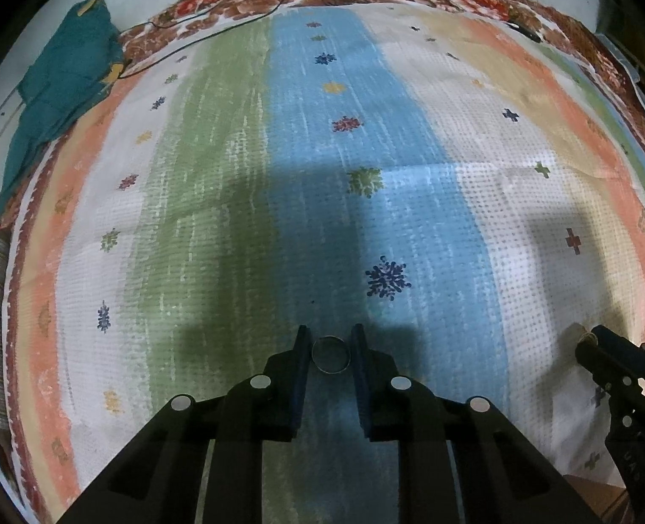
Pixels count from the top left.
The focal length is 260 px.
Prompt: How far is the surface at <462, 408> from the surface at <435, 78>? In millimetres, please.
Response: about 250 millimetres

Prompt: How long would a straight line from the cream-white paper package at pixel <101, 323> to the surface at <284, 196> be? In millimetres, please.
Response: No cream-white paper package in view, so I can't say.

